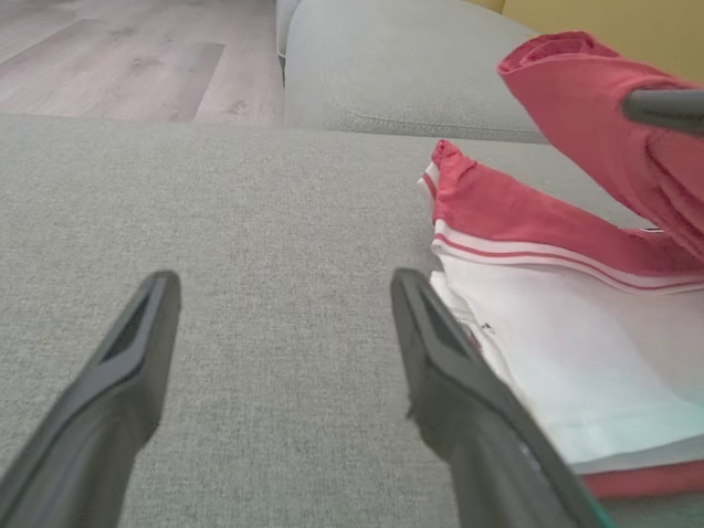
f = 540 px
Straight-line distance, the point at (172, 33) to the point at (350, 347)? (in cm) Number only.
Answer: 247.2
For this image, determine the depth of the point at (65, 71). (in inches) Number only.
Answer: 66.3
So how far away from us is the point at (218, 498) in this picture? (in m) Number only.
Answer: 0.176
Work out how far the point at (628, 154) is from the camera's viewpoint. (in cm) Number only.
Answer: 21.4
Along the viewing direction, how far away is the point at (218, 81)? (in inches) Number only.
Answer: 70.6
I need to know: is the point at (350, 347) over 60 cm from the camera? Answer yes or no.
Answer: No
